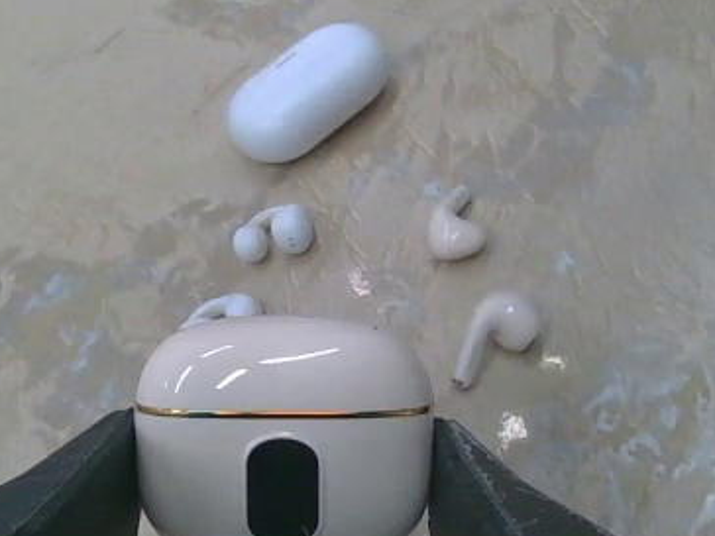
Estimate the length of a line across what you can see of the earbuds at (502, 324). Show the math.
True size ≈ 2.5 cm
Opposite edges: (458, 355), (532, 305)
Apparent size = √((532 − 458)² + (355 − 305)²) = 89 px
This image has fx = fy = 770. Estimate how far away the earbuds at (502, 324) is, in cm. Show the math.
Distance from the camera = focal length × true size / apparent size = 770 × 2.5 / 89 = 21.6 cm
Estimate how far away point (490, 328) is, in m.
0.22
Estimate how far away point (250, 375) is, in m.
0.13
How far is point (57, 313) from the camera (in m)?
0.28
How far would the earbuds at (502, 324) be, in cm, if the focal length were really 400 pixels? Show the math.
Distance from the camera = focal length × true size / apparent size = 400 × 2.5 / 89 = 11.2 cm
